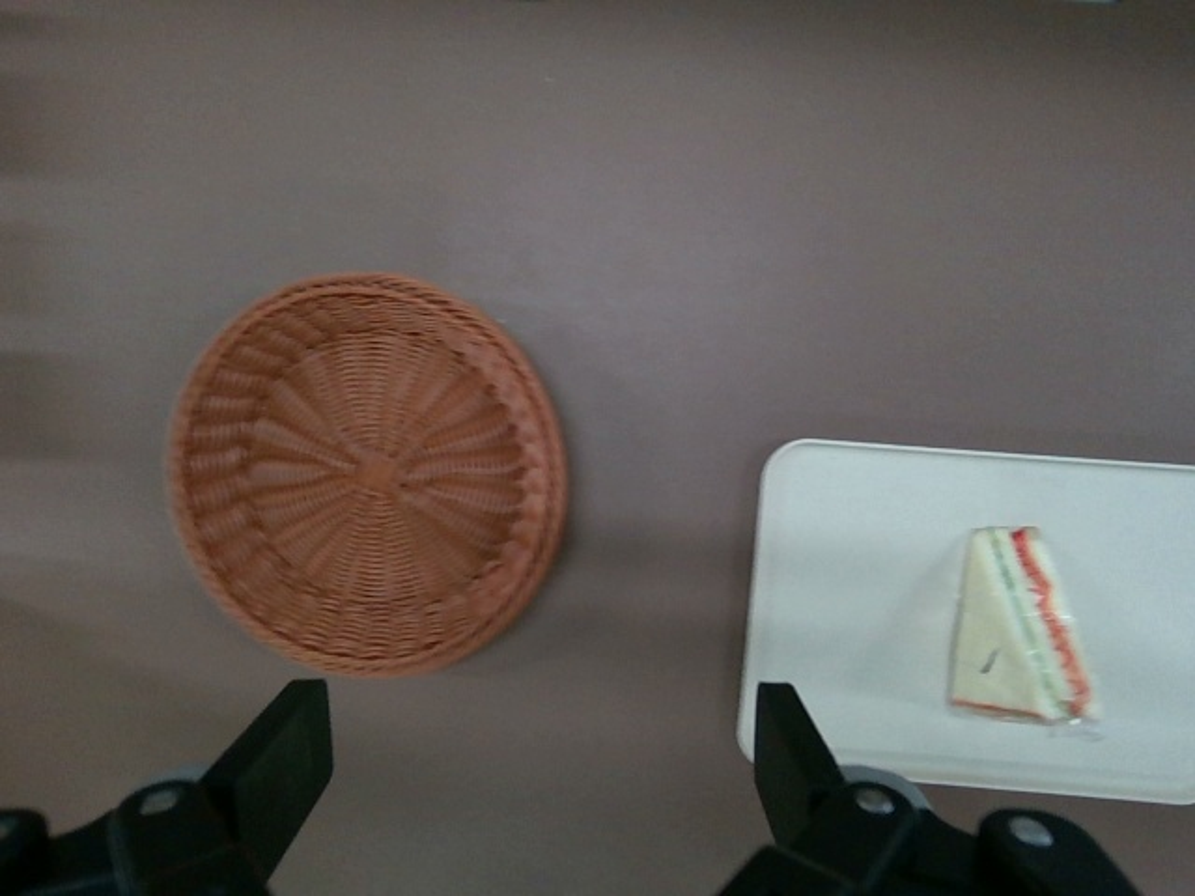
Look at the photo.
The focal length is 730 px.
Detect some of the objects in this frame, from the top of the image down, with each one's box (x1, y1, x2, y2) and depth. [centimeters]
round wicker basket: [168, 274, 566, 676]; 55.8 cm
white rectangular tray: [738, 441, 1195, 803]; 56.1 cm

